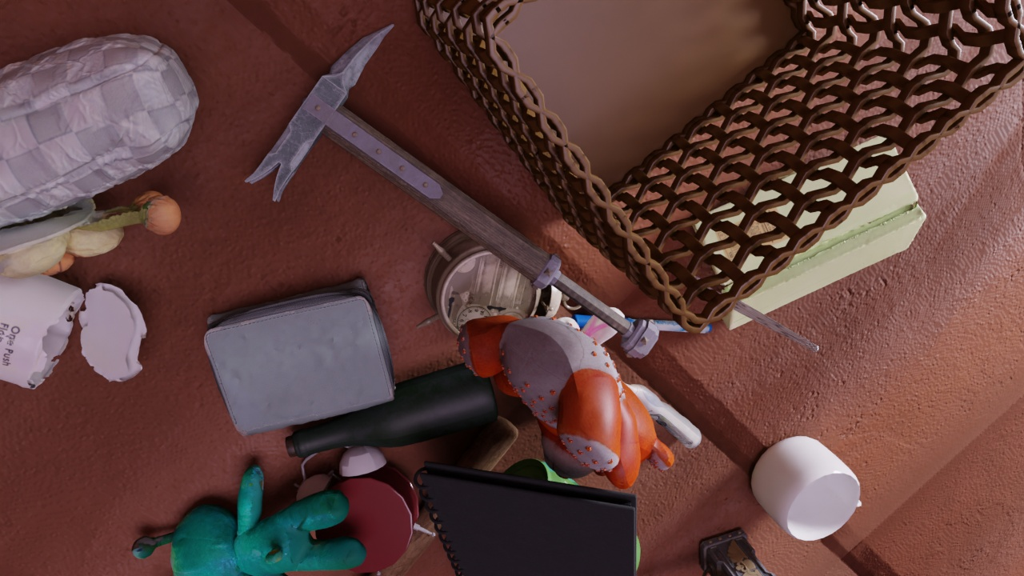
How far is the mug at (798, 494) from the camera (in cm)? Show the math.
Opposite edges: (765, 450), (841, 526)
True size ≈ 11.5 cm
Apparent size = sqrt((841 - 765)^2 + (526 - 450)^2) = 107 px
Focal length ≈ 730 px
Distance from the camera = focal length * true size / apparent size = 730 * 11.5 / 107 = 78.5 cm
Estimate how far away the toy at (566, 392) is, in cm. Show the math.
Opposite edges: (488, 317), (629, 488)
True size ≈ 16.9 cm
Apparent size = sqrt((629 - 488)^2 + (488 - 317)^2) = 222 px
Distance from the camera = focal length * true size / apparent size = 730 * 16.9 / 222 = 55.6 cm
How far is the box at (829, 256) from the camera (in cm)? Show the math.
Opposite edges: (763, 312), (916, 190)
True size ≈ 17.4 cm
Apparent size = sqrt((916 - 763)^2 + (312 - 190)^2) = 196 px
Distance from the camera = focal length * true size / apparent size = 730 * 17.4 / 196 = 64.8 cm
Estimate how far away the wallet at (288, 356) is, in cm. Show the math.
Opposite edges: (216, 380), (386, 336)
True size ≈ 13.7 cm
Apparent size = sqrt((386 - 216)^2 + (380 - 336)^2) = 176 px
Distance from the camera = focal length * true size / apparent size = 730 * 13.7 / 176 = 56.8 cm
